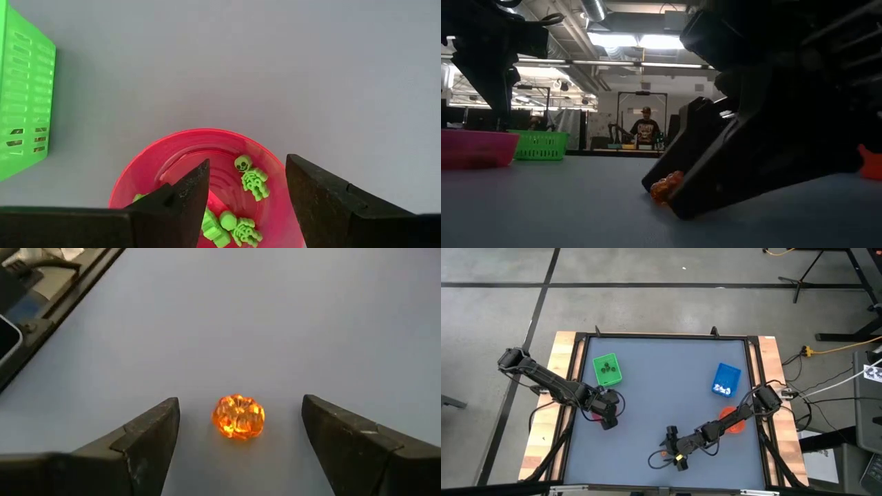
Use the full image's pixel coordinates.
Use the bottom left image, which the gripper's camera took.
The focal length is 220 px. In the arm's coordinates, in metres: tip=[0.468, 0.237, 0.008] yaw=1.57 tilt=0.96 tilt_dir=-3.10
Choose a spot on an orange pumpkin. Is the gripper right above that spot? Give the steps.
Orange pumpkin: pixel (238, 415)
Going straight down, the gripper lands at: (240, 408)
Error right in the picture: about -0.001 m
Error up in the picture: about -0.006 m
Picture right, in the arm's axes = (cos(yaw), sin(yaw)) = (cos(1.57), sin(1.57)) = (0.001, 1.000)
Picture up, in the arm's axes = (-sin(yaw), cos(yaw)) = (-1.000, 0.001)
Move = error right * picture right + error up * picture up = -0.001 * (0.001, 1.000) + (-0.006) * (-1.000, 0.001) = (0.006, -0.001) m
New position = tip + move = (0.468, 0.237) + (0.006, -0.001) = (0.474, 0.236) m
Distance to move = sqrt(0.006^2 + (-0.001)^2) = 0.006 m
Lined up (within 0.02 m)? 0.006 < 0.02, so yes
